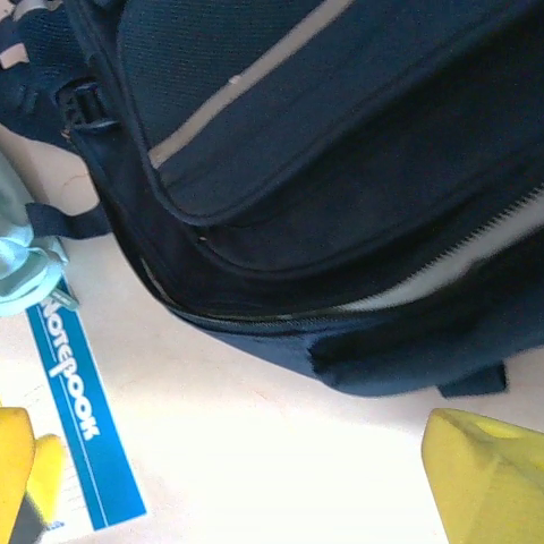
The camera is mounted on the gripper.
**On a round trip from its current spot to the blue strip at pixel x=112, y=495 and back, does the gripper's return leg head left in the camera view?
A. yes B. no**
B.

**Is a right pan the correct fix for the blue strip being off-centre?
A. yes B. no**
B.

